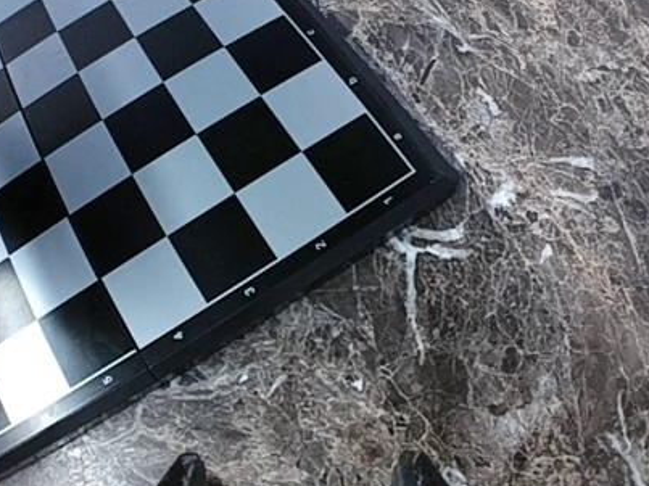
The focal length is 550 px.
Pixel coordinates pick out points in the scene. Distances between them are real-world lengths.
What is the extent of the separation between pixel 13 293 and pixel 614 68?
0.997 ft

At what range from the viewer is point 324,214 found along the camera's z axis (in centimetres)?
21.2

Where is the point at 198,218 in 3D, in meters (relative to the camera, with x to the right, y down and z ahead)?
(-0.049, -0.010, 0.212)

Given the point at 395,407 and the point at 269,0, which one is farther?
the point at 269,0

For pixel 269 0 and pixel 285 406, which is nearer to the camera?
pixel 285 406

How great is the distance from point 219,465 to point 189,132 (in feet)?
0.445

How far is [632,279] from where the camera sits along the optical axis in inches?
8.70

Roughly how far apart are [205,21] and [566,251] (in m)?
0.192

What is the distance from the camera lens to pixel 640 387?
0.208 m

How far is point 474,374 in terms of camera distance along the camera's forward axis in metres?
0.212

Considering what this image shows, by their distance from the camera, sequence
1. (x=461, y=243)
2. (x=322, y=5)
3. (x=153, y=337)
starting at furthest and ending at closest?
(x=322, y=5) → (x=461, y=243) → (x=153, y=337)

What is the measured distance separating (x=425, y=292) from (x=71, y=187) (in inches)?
6.04

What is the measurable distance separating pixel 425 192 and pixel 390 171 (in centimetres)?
1.6

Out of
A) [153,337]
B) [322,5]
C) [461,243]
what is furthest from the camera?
[322,5]

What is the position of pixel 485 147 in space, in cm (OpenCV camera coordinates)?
(7.2, -4.2, 23.8)

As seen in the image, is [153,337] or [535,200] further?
[535,200]

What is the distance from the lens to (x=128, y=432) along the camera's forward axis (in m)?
0.206

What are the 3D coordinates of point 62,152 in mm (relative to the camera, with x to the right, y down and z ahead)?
(-114, -38, 219)

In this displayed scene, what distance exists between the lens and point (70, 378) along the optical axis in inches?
7.67

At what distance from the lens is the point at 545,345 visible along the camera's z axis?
0.703ft

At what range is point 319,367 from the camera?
21.3 cm

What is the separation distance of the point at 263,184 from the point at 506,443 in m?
0.143

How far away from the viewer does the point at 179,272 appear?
0.206 meters
